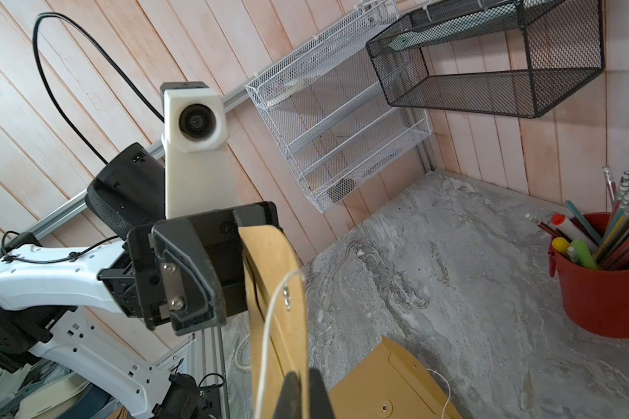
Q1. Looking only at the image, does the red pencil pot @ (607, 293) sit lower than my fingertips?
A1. No.

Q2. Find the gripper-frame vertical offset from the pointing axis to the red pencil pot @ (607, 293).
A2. 153 millimetres down.

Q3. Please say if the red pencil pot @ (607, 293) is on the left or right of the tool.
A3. Right.

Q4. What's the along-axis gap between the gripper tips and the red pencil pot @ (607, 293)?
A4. 224 millimetres.

